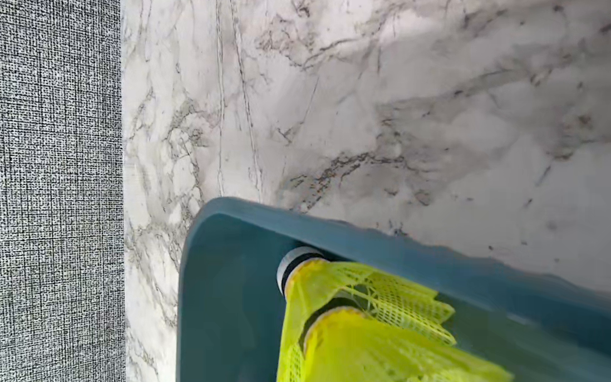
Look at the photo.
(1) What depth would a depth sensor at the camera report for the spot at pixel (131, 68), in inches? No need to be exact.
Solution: 20
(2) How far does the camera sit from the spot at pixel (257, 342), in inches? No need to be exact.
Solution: 7
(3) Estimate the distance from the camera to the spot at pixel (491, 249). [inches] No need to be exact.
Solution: 5
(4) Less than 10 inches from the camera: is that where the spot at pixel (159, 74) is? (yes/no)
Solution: No.
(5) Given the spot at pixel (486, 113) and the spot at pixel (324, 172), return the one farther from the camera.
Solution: spot at pixel (324, 172)
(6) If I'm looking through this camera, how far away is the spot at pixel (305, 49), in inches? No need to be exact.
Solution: 8
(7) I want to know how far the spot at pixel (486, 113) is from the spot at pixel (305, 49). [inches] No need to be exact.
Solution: 4
